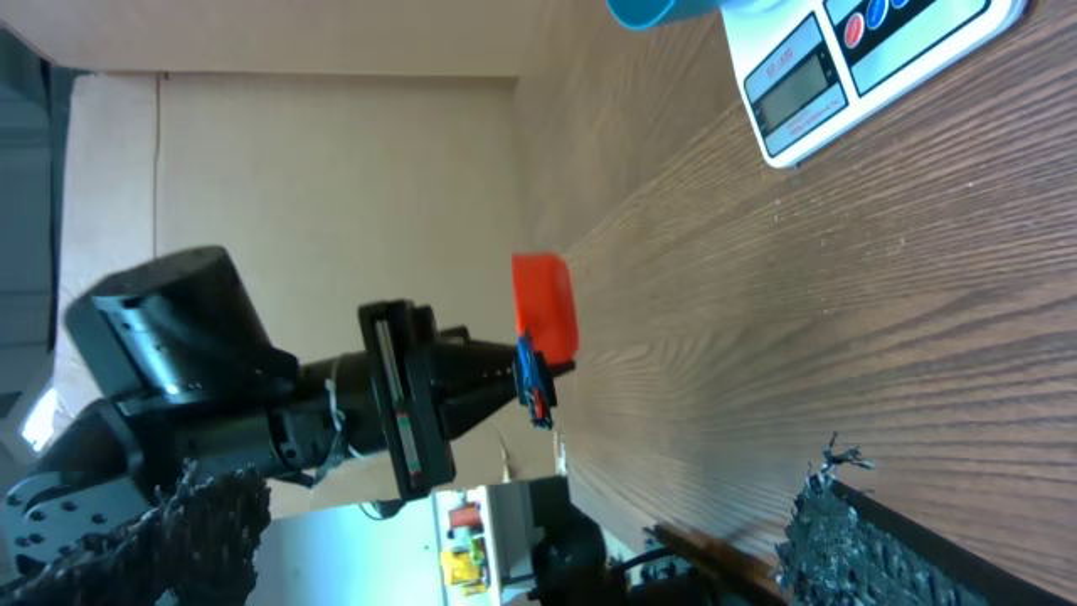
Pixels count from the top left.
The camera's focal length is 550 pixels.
Measured across, the red-orange round plastic scoop comes to 0.028 metres.
The photo places the red-orange round plastic scoop at a depth of 0.271 metres.
In the real world, the longest dimension of the red-orange round plastic scoop is about 0.057 metres.
